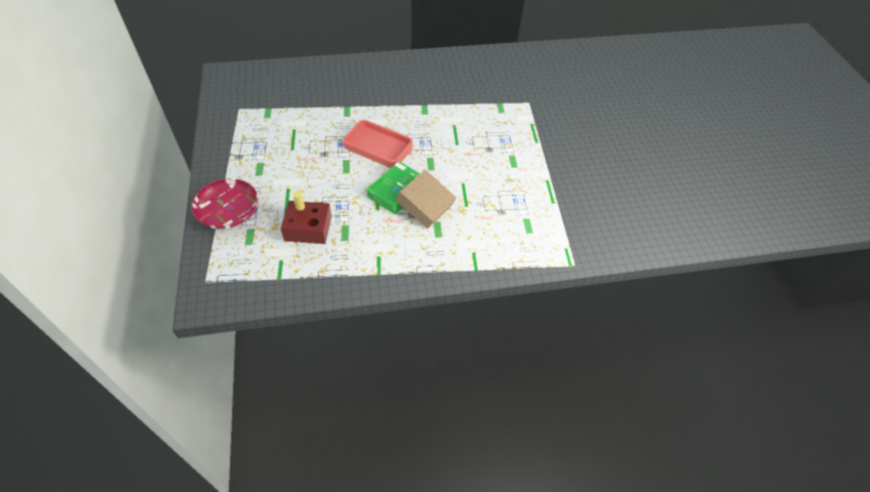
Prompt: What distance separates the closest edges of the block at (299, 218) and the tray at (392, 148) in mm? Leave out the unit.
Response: 148

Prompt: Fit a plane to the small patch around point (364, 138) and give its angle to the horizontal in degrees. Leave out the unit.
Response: 0

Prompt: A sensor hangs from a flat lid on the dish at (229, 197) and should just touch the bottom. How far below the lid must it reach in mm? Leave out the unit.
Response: 16

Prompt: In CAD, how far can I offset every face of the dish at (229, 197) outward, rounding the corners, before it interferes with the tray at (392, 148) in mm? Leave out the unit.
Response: 187

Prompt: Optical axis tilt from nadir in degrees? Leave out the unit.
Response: 37

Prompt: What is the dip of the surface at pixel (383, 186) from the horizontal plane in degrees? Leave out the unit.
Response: 0

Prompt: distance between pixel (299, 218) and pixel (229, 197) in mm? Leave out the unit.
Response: 153

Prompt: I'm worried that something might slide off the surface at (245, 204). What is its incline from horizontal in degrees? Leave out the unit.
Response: 0

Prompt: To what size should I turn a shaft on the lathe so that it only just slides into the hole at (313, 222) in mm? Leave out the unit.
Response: 18

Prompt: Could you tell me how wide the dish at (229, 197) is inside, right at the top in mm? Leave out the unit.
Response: 104

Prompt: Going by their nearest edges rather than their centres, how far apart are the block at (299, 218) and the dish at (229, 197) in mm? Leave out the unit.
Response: 55

